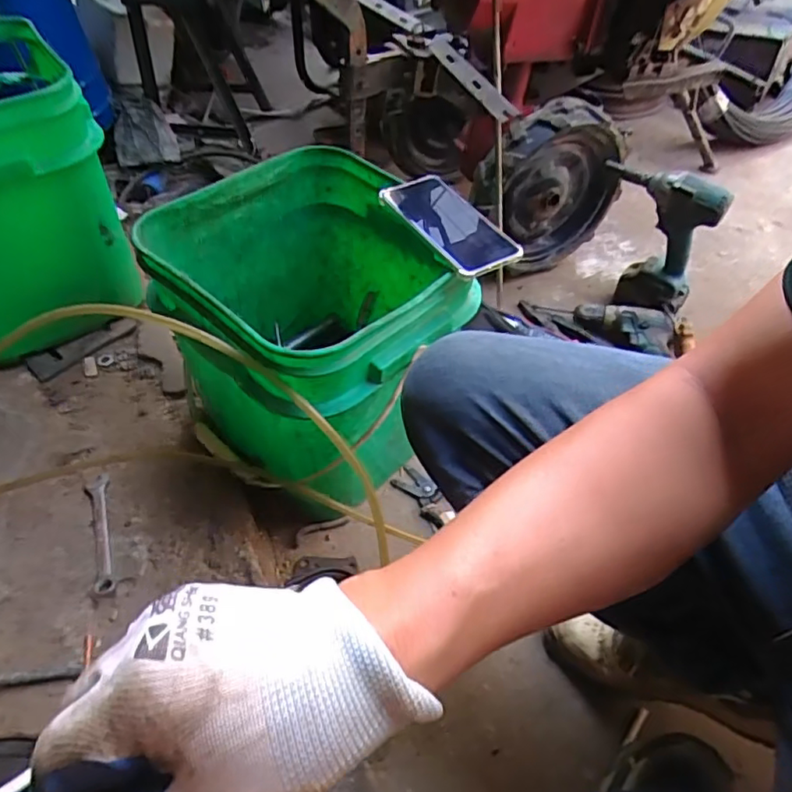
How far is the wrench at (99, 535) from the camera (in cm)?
69.7
